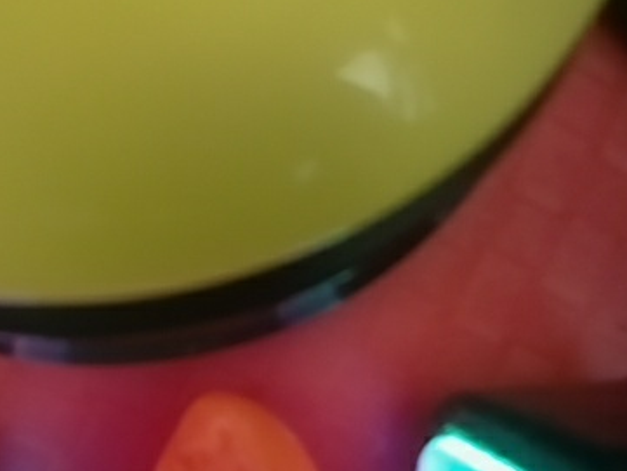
Along the camera's viewing axis, the point at 610,25 is 77 millimeters out.
Measured from the camera, the point at 172,412 is 63 millimeters away.
The camera is separated from the point at 386,282 by 70 millimeters.
The z-distance from the camera to the point at 542,303 is 75 millimeters.
